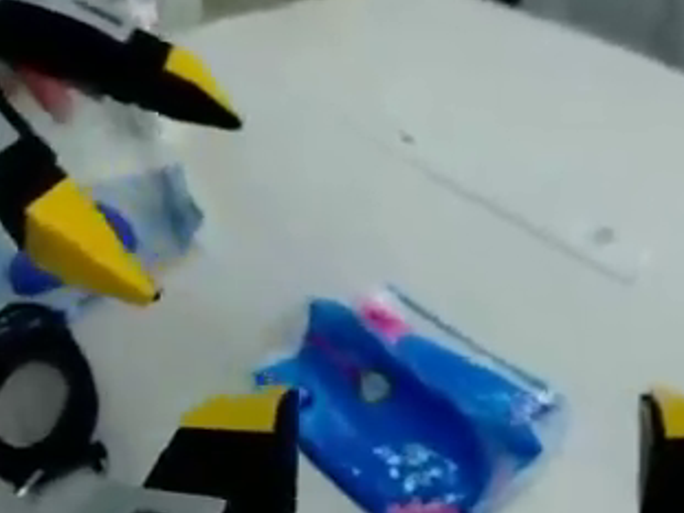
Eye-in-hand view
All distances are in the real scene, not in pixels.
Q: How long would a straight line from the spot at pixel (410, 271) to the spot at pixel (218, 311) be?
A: 125 mm
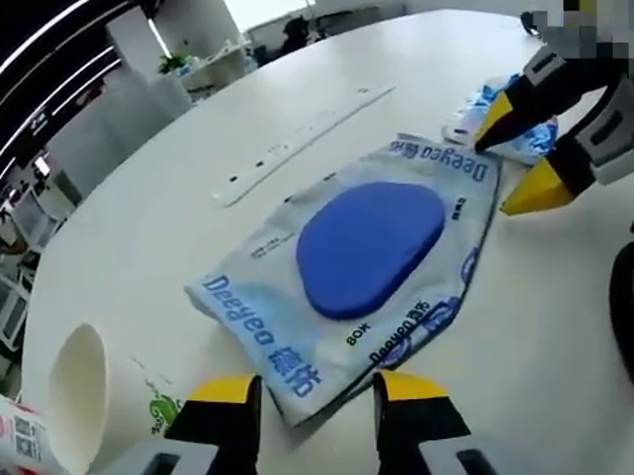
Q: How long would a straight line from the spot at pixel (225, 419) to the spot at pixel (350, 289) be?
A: 97 mm
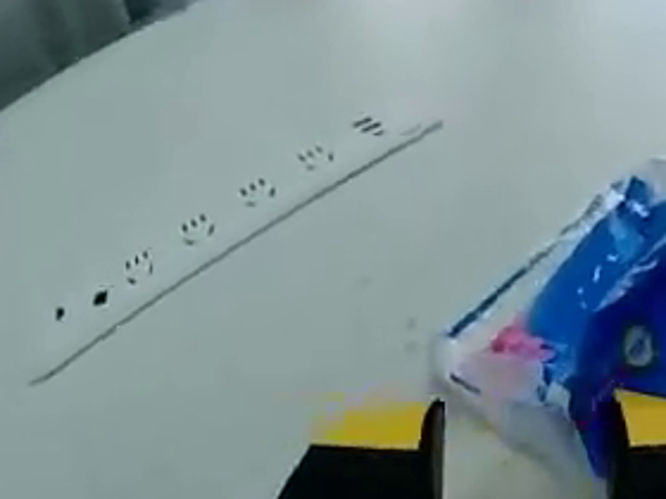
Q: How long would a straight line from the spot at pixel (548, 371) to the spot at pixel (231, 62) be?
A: 432 mm
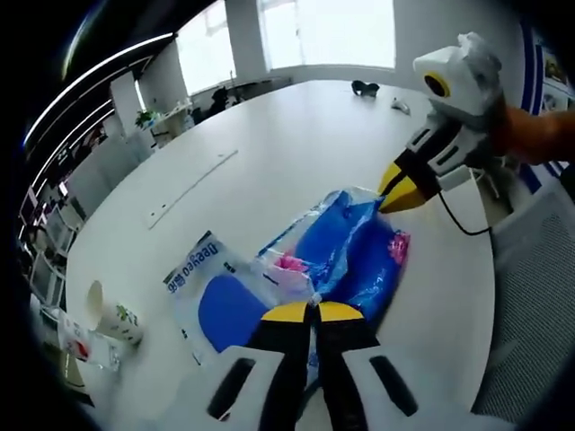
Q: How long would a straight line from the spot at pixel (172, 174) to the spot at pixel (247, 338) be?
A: 494 mm
